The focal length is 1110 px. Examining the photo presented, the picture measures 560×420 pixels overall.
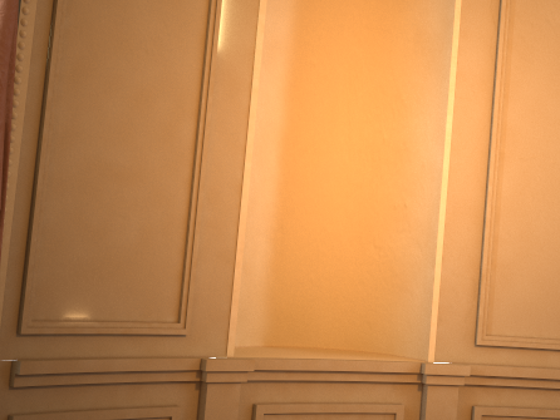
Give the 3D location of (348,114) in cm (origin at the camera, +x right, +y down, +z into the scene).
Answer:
(32, -44, 512)

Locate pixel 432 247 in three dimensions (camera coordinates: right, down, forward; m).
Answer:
(0.67, 0.17, 4.84)

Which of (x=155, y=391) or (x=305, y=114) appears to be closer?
(x=155, y=391)

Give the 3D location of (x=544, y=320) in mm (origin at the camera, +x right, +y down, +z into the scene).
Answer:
(1182, 497, 4918)

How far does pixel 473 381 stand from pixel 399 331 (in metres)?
0.40

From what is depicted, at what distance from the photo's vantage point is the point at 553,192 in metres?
4.94

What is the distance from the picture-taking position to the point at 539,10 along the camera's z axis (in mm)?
4949

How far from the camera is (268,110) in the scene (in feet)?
16.2

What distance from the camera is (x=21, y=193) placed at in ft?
12.5

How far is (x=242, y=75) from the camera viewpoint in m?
4.41

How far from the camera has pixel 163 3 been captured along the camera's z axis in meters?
4.19

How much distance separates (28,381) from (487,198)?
2103 mm

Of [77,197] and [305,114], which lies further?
[305,114]

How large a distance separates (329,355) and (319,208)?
0.70 metres

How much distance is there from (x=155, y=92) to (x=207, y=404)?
119cm

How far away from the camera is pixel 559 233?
16.2ft

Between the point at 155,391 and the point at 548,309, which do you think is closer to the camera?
the point at 155,391

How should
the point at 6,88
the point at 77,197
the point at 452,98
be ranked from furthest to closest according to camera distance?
the point at 452,98 > the point at 77,197 > the point at 6,88

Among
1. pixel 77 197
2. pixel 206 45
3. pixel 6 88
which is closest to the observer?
pixel 6 88

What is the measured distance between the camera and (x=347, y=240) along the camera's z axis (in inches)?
201

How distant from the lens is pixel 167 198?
13.9 feet

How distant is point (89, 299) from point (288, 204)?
127 centimetres

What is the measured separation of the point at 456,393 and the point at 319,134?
1314 mm
